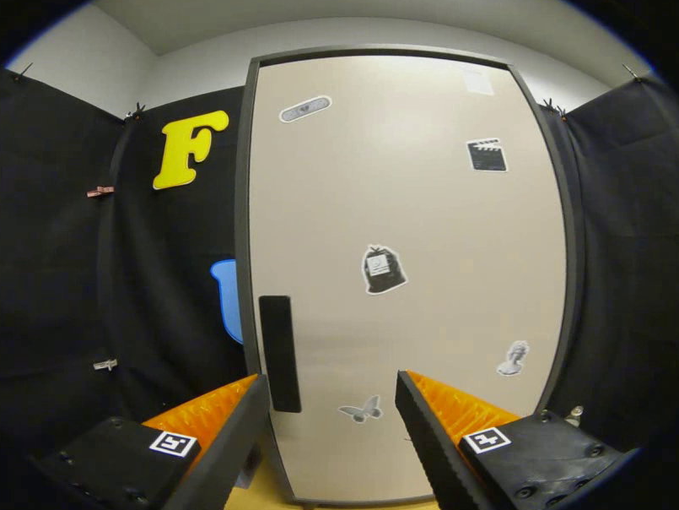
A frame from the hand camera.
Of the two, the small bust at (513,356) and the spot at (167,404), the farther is the spot at (167,404).
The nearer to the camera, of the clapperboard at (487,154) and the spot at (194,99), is the clapperboard at (487,154).
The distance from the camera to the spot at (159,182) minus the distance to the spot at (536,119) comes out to 51.9 centimetres.
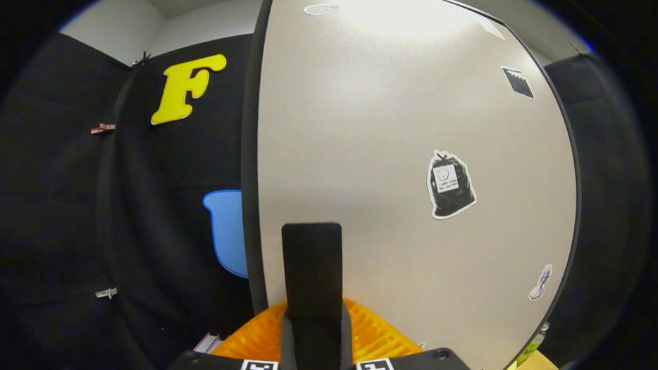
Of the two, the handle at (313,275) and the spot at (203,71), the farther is the spot at (203,71).
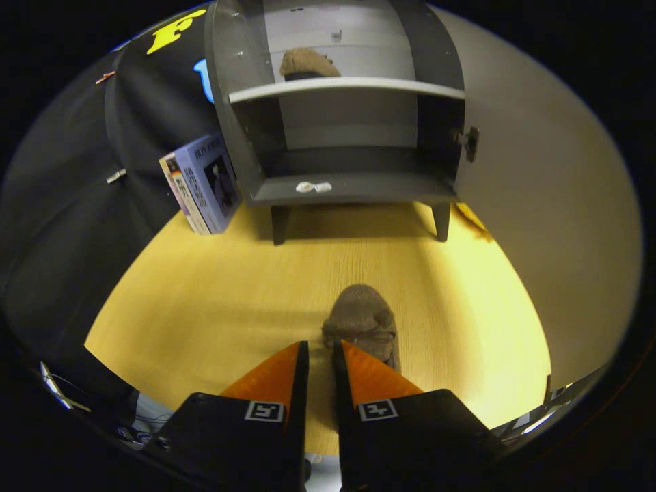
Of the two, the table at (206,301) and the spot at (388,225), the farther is the spot at (388,225).
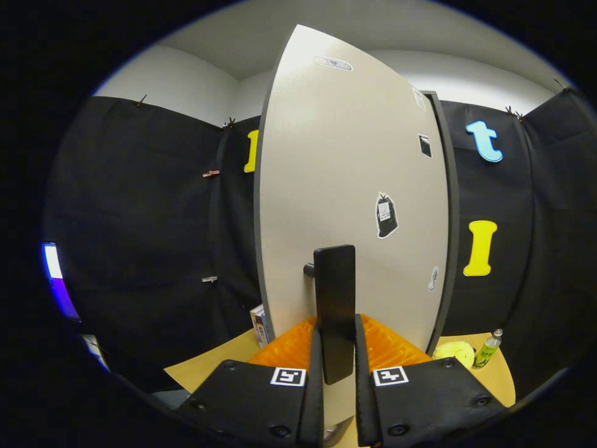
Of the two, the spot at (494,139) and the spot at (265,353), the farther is the spot at (494,139).
